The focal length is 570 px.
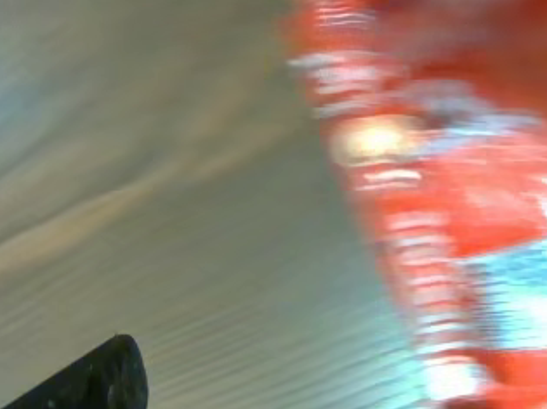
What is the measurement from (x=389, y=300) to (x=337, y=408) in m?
0.050

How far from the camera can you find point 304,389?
225 mm

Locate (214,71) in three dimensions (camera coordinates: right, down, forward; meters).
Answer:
(-0.021, -0.051, 0.218)

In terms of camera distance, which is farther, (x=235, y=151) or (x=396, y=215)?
(x=235, y=151)

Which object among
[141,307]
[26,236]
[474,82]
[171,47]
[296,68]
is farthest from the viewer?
[26,236]

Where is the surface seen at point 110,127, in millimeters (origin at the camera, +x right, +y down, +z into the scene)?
(-66, -33, 246)

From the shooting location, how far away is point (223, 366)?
24.2 cm

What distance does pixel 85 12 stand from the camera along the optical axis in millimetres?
241

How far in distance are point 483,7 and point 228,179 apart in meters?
0.113

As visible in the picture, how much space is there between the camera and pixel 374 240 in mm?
199

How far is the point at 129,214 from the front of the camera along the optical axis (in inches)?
9.84

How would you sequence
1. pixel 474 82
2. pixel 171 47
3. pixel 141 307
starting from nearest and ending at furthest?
1. pixel 474 82
2. pixel 171 47
3. pixel 141 307

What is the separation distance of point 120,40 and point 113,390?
0.174 meters

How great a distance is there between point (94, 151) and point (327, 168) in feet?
0.351

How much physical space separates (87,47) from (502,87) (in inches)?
6.65

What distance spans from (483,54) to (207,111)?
106 millimetres

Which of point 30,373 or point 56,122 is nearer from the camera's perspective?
point 56,122

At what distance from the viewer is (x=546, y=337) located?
0.556ft

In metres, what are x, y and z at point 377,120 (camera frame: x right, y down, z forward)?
(0.035, -0.028, 0.186)

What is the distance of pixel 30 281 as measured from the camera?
0.285 meters

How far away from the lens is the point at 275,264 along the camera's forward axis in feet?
0.723

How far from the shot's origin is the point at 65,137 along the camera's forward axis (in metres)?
0.259

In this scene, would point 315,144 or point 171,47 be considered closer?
point 315,144
